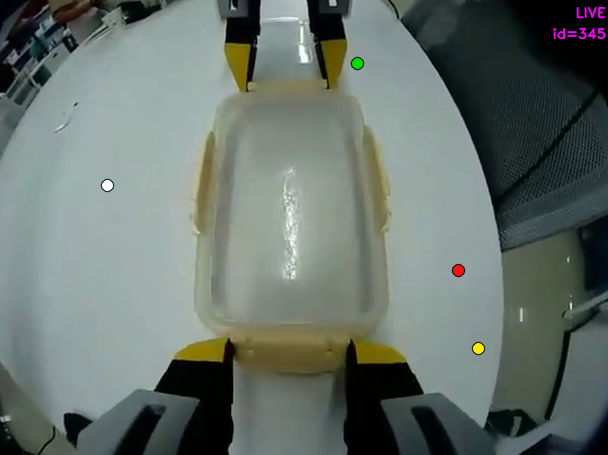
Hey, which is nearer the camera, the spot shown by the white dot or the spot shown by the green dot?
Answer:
the spot shown by the white dot
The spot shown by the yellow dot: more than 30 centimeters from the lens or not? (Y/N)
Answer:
N
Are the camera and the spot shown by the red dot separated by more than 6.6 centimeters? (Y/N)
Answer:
Y
